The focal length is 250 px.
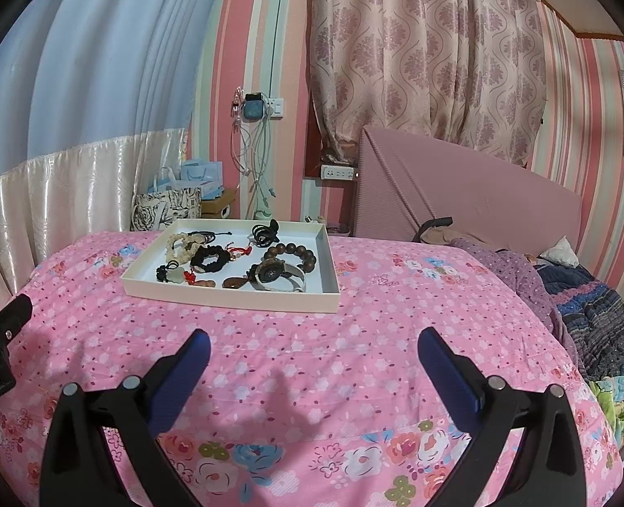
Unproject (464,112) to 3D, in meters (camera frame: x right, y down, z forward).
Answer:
(0.752, -0.701, 0.943)

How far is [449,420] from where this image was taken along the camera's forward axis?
0.613ft

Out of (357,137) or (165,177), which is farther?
(357,137)

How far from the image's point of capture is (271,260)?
1.217ft

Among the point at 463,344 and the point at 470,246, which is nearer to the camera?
the point at 463,344

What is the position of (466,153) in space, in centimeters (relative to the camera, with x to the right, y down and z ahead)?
(77.1, -50.2, 102.3)

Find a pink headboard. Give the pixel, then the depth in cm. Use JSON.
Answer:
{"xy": [456, 199], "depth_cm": 106.4}

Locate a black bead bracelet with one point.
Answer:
(209,259)

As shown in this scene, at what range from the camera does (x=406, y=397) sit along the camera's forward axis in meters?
0.221

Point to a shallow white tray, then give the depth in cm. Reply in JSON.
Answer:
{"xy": [230, 299], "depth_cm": 32.1}

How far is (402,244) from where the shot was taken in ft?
1.823

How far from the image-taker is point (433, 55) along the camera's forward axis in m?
0.804

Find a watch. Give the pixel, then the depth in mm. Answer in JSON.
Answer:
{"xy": [277, 275], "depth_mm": 388}

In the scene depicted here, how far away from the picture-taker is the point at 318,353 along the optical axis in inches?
10.82

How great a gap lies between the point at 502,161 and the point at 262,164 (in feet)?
4.215

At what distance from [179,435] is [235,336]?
0.466 feet

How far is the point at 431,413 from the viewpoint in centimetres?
19.8

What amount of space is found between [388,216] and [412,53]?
2.556 feet

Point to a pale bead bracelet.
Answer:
(181,244)

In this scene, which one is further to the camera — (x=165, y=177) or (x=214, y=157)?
(x=214, y=157)

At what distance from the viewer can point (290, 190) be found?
1.136m

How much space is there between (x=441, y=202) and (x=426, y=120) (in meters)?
0.397

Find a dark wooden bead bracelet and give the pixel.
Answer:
[292,248]
